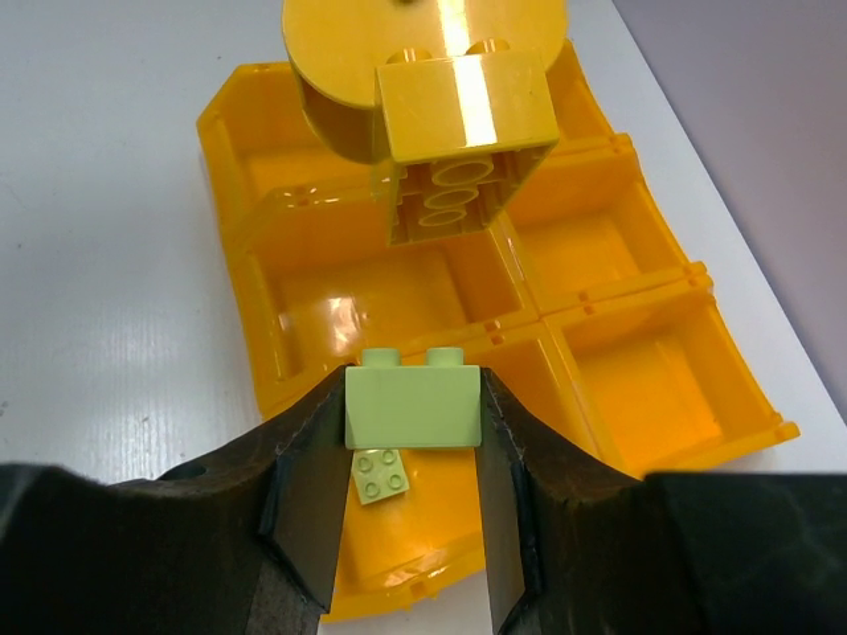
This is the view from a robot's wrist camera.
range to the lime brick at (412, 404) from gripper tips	1.9 cm.
